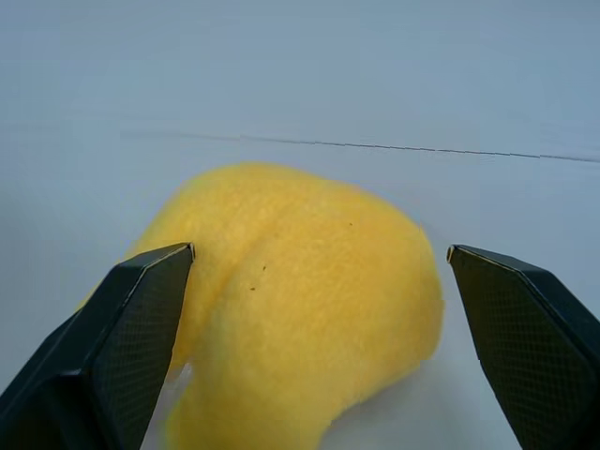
- Where along the depth axis is the yellow plush toy near (301, 310), counting from the camera? [m] Just the number.
= 0.086
- How far from the camera would you say the point at (127, 328) is? [m] Just the number.
= 0.064
- camera to the point at (212, 253) longer than camera to the point at (398, 144)? Yes or no?
= no
- the depth at the point at (178, 361)? [m] Just the number.
= 0.090
- Depth to the point at (295, 181), please. [m] Just the number.
= 0.108
